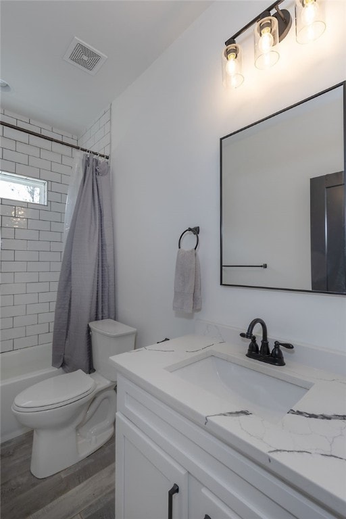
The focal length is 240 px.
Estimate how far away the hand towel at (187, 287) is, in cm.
129.1
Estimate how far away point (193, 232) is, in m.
1.351
